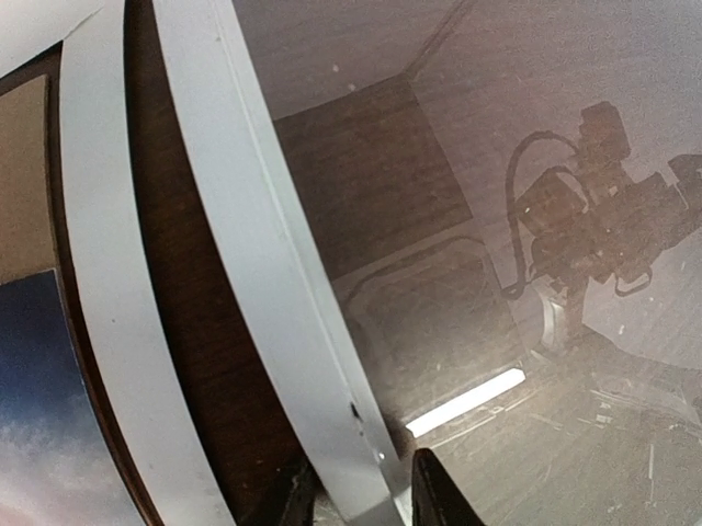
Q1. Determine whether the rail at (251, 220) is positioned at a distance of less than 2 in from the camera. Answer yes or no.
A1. no

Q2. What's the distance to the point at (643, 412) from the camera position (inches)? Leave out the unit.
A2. 4.6

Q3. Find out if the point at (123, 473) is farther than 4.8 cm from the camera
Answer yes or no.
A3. yes

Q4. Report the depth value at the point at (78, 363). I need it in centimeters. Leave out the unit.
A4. 8.2

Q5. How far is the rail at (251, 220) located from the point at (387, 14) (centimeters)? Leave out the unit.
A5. 7.8

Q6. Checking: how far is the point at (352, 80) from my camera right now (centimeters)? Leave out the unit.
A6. 9.5

